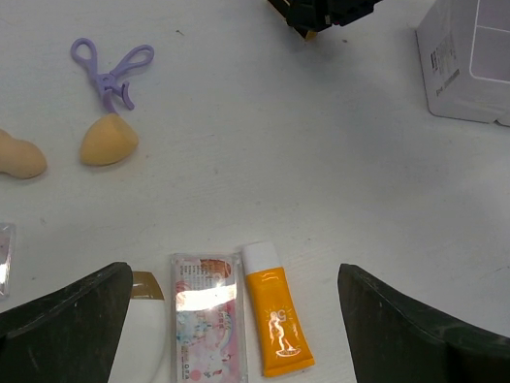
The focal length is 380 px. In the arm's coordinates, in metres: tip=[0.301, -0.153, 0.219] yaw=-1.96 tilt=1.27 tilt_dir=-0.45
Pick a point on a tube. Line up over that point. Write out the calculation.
Tube: pixel (285, 349)
Spot straight below the gripper: (196, 331)
Error right in the picture ≈ 0.077 m
Error up in the picture ≈ -0.014 m
Picture right, in the arm's axes = (cos(yaw), sin(yaw)) = (cos(-1.96), sin(-1.96)) = (-0.379, -0.925)
Picture up, in the arm's axes = (-sin(yaw), cos(yaw)) = (0.925, -0.379)
Move = error right × picture right + error up × picture up = 0.077 × (-0.379, -0.925) + (-0.014) × (0.925, -0.379) = (-0.042, -0.066) m
Target = tip + move = (0.301, -0.153) + (-0.042, -0.066) = (0.259, -0.219) m
Length of the move = √((-0.042)² + (-0.066)²) = 0.078 m
Lined up before the move (within 0.02 m)? 0.078 ≥ 0.02, so no
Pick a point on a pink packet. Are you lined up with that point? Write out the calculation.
Pink packet: pixel (207, 291)
Spot straight below the gripper: (196, 331)
Error right in the picture ≈ 0.008 m
Error up in the picture ≈ 0.033 m
Picture right, in the arm's axes = (cos(yaw), sin(yaw)) = (cos(-1.96), sin(-1.96)) = (-0.379, -0.925)
Picture up, in the arm's axes = (-sin(yaw), cos(yaw)) = (0.925, -0.379)
Move = error right × picture right + error up × picture up = 0.008 × (-0.379, -0.925) + 0.033 × (0.925, -0.379) = (0.027, -0.020) m
Target = tip + move = (0.301, -0.153) + (0.027, -0.020) = (0.328, -0.173) m
Length of the move = √(0.027² + (-0.020)²) = 0.034 m
Lined up (within 0.02 m)? 0.034 ≥ 0.02, so no
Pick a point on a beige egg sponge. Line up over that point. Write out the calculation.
Beige egg sponge: pixel (111, 139)
Spot straight below the gripper: (196, 331)
Error right in the picture ≈ -0.087 m
Error up in the picture ≈ 0.160 m
Picture right, in the arm's axes = (cos(yaw), sin(yaw)) = (cos(-1.96), sin(-1.96)) = (-0.379, -0.925)
Picture up, in the arm's axes = (-sin(yaw), cos(yaw)) = (0.925, -0.379)
Move = error right × picture right + error up × picture up = -0.087 × (-0.379, -0.925) + 0.160 × (0.925, -0.379) = (0.181, 0.020) m
Target = tip + move = (0.301, -0.153) + (0.181, 0.020) = (0.482, -0.133) m
Length of the move = √(0.181² + 0.020²) = 0.182 m
Lined up before the move (within 0.02 m)? 0.182 ≥ 0.02, so no
